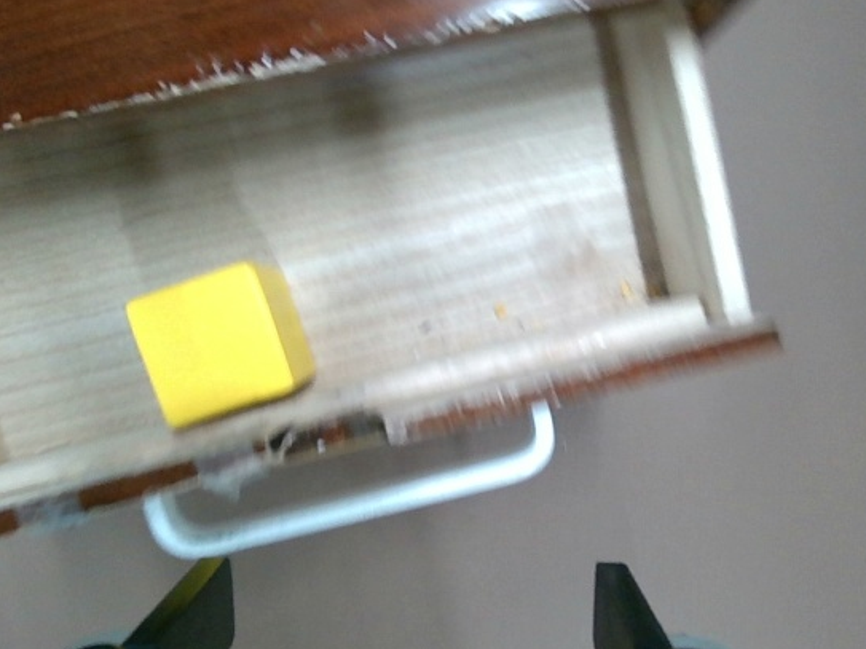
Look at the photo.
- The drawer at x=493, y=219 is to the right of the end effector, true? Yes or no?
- yes
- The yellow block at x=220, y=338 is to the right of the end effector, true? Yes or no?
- no
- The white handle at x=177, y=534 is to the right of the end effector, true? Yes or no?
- no
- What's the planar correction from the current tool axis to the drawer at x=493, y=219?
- 2.7 centimetres right / 10.6 centimetres up
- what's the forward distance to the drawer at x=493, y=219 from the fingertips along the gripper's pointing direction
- 13.1 centimetres
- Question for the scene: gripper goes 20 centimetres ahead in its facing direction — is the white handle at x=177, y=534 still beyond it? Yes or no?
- no
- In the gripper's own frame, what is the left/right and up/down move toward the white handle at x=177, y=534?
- 12.2 centimetres left / 4.1 centimetres down
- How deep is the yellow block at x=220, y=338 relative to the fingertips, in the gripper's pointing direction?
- 7.0 centimetres
